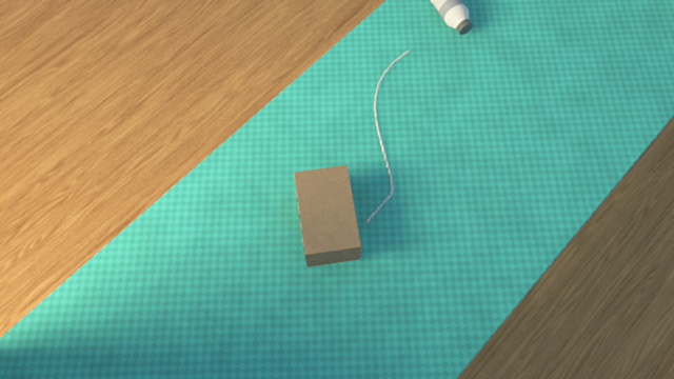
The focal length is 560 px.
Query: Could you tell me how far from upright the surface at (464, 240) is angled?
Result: 90 degrees
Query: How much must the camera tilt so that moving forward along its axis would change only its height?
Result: 22 degrees
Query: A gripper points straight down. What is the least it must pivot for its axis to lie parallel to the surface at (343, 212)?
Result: 90 degrees
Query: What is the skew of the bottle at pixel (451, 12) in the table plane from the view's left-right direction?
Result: 64 degrees
